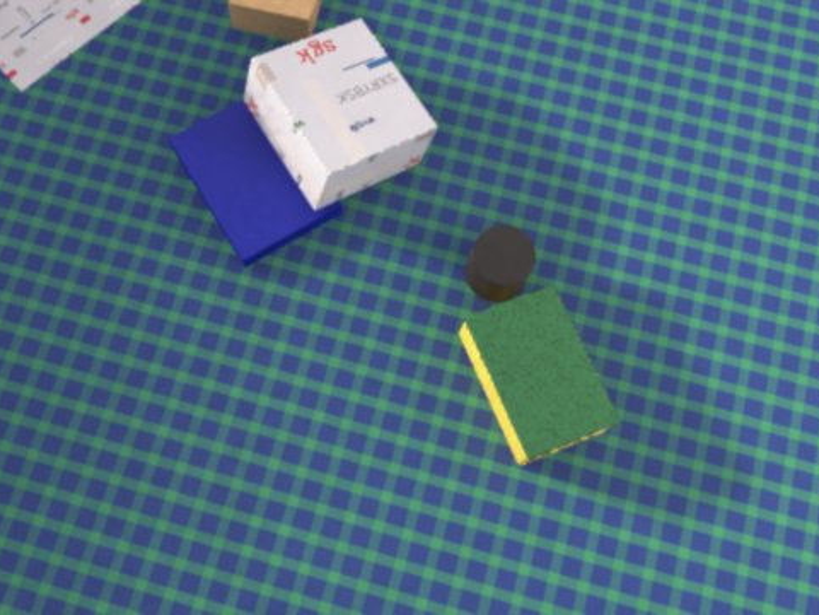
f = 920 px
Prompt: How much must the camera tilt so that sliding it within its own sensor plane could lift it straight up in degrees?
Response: 73 degrees.

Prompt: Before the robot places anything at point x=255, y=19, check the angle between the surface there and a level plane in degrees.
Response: 90 degrees.

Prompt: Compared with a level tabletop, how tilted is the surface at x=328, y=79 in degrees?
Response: 13 degrees.

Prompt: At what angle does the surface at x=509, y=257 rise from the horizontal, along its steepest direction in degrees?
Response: 0 degrees.

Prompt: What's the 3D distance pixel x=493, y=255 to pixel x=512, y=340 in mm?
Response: 59 mm.

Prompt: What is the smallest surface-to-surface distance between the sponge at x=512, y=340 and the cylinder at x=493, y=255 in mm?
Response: 8 mm.

